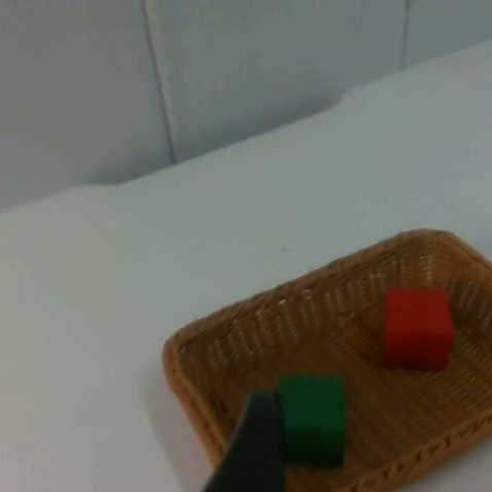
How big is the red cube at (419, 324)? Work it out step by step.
True size ≈ 6.7 cm
Edge pixels: (418, 369), (420, 289)
Size in the image = √((420 - 418)² + (369 - 289)²) = 80 px
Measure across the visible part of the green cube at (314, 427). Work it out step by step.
True size ≈ 6.3 cm
Edge pixels: (310, 376), (317, 464)
Size in the image = √((317 - 310)² + (464 - 376)²) = 88 px
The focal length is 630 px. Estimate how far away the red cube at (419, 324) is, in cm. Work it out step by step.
Depth = focal length · true size / size in the image = 630 · 6.7 / 80 = 52.8 cm
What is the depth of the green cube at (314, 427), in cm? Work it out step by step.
Depth = focal length · true size / size in the image = 630 · 6.3 / 88 = 45.1 cm
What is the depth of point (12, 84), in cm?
69.7
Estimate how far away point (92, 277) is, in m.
0.673
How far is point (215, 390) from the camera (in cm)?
53.0
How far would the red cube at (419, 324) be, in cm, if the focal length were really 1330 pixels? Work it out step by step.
Depth = focal length · true size / size in the image = 1330 · 6.7 / 80 = 111.4 cm
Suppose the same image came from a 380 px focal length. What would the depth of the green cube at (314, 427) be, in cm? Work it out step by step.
Depth = focal length · true size / size in the image = 380 · 6.3 / 88 = 27.2 cm
